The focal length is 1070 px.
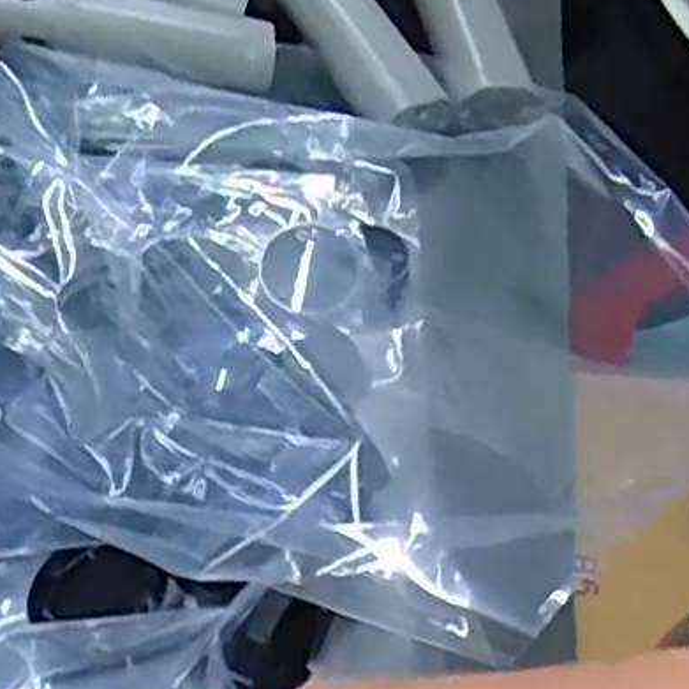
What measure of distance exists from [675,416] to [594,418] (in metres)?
0.069

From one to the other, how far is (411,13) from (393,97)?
7.6 centimetres

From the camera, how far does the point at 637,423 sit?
3.005ft

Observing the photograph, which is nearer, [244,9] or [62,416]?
[62,416]

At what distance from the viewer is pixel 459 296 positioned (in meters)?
0.346

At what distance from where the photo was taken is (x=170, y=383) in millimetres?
278

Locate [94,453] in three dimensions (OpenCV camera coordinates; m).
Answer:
(-0.058, 0.025, 0.249)

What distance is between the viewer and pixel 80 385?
26.8 cm

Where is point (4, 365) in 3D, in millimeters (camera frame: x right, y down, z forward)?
(-86, 5, 273)

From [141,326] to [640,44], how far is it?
549 mm

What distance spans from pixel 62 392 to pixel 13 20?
0.174 meters

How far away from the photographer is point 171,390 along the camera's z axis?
10.88 inches

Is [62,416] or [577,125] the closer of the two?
[62,416]

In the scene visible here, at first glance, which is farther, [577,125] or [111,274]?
[577,125]

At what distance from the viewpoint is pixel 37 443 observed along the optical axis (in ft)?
0.832

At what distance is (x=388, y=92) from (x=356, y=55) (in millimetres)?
23

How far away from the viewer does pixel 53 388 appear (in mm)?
265

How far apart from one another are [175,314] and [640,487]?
2.465ft

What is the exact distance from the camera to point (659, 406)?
0.898 m

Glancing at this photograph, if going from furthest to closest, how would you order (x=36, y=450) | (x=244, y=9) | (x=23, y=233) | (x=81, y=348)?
(x=244, y=9)
(x=23, y=233)
(x=81, y=348)
(x=36, y=450)

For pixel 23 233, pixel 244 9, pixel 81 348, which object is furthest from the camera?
pixel 244 9

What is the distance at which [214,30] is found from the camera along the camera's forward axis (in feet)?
1.323

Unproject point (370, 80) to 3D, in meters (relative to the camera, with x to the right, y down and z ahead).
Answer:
(0.010, -0.099, 0.400)
